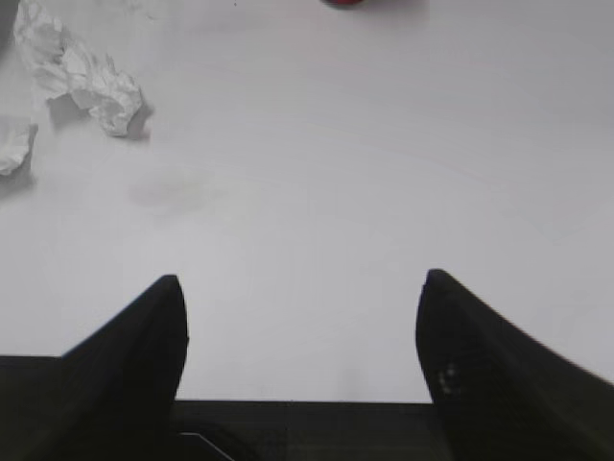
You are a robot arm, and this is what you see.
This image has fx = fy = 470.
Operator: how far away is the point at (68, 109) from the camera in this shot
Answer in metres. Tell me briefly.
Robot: Roughly 0.356 m.
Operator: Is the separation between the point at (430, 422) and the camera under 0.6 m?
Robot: Yes
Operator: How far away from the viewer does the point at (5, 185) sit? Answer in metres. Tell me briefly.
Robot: About 0.335 m from the camera.
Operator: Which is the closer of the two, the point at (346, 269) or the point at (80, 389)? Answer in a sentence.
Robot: The point at (80, 389) is the nearer one.
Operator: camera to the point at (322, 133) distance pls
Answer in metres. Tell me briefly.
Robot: 0.357 m from the camera.
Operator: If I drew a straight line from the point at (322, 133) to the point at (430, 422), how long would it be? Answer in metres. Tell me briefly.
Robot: roughly 0.210 m
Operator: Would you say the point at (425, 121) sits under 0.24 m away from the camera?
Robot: No
